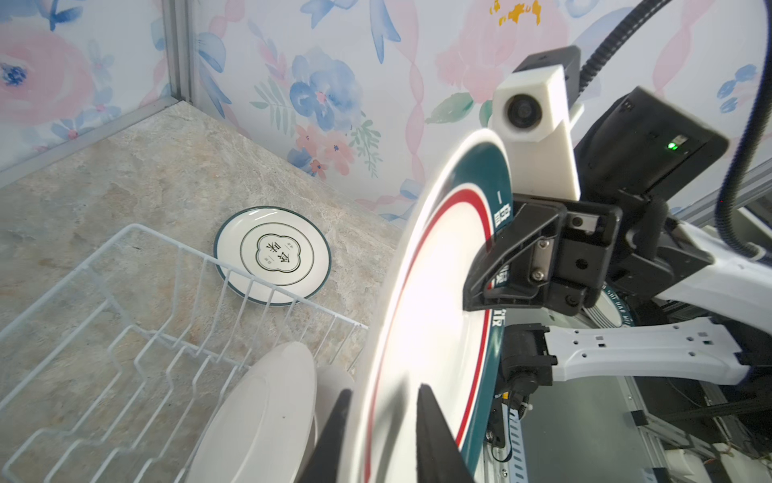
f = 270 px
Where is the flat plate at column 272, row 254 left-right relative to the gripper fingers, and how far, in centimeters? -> Left: 17.4 cm.
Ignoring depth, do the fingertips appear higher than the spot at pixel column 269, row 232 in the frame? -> No.
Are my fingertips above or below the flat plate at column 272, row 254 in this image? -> Below.
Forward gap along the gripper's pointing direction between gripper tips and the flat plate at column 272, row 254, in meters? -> Around 0.336 m.
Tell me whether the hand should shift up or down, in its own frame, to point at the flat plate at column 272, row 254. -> Down.
